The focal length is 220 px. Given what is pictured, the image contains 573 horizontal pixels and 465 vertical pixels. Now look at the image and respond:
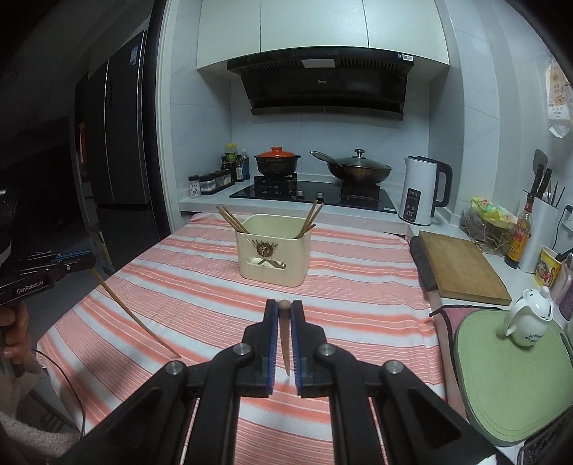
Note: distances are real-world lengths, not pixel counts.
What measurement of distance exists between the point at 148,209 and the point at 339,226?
0.956 metres

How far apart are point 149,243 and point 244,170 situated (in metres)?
0.743

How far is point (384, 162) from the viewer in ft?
3.705

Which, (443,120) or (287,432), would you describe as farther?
(443,120)

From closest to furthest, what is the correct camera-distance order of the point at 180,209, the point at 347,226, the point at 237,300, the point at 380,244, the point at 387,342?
the point at 387,342
the point at 237,300
the point at 380,244
the point at 347,226
the point at 180,209

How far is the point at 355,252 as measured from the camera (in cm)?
63.6

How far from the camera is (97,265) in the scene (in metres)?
1.878

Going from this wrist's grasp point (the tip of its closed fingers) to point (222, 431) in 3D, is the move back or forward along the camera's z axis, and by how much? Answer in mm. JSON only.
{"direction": "back", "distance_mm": 94}

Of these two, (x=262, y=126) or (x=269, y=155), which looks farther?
(x=262, y=126)

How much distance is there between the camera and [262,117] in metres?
1.225

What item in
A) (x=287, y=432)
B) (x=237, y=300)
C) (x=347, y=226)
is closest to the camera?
(x=287, y=432)

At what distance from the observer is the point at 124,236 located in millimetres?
1213

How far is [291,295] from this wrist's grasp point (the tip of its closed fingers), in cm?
35.7

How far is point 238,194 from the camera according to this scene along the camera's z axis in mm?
1003

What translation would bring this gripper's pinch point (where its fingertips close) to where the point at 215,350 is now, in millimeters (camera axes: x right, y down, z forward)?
(-119, 145, 215)

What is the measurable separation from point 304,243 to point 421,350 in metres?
0.327

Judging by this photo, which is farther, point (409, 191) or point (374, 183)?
point (374, 183)

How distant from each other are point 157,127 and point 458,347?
1210 millimetres

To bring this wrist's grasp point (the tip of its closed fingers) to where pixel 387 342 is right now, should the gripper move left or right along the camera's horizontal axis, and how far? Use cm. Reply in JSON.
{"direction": "right", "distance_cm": 18.9}

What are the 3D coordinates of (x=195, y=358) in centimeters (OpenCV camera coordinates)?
(-15.1, 19.3, 32.3)

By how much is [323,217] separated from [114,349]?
2.482ft

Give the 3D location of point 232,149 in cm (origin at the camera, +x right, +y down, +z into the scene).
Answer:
(-32.2, -63.1, 130.1)

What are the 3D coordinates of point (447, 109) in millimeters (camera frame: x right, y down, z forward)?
(759, -633, 642)

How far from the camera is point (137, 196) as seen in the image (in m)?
1.007

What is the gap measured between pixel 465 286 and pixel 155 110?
4.097 ft

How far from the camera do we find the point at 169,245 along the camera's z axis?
0.699 m

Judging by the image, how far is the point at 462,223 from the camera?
2.189ft
